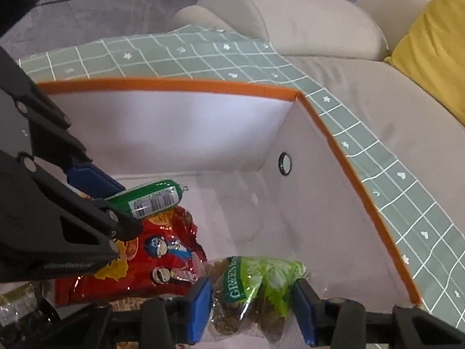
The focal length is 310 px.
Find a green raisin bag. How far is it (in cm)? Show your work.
Location: (258, 289)
Edges: (250, 326), (258, 257)
Size in the image = sqrt((258 - 250)^2 + (326 - 257)^2) = 69 px
Actual size ≈ 3.2 cm
Distance from the camera = focal length * actual size / size in the image = 310 * 3.2 / 69 = 14.4 cm
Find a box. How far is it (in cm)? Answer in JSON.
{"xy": [175, 126], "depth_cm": 26.3}
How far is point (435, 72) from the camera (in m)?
0.75
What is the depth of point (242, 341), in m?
0.24
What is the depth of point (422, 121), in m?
0.62
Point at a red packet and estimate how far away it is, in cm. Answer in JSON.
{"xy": [158, 260], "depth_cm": 23.1}
